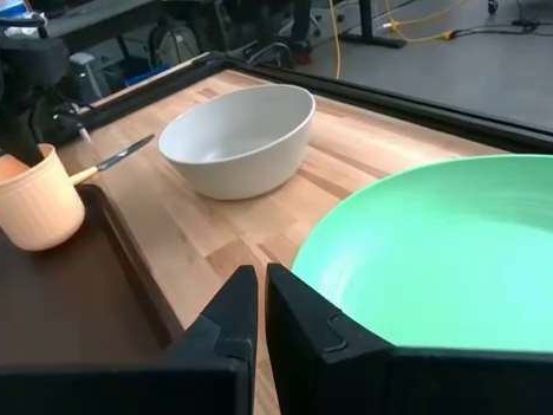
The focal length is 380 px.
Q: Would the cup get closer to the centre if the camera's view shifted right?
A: no
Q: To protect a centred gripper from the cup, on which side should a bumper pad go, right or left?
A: left
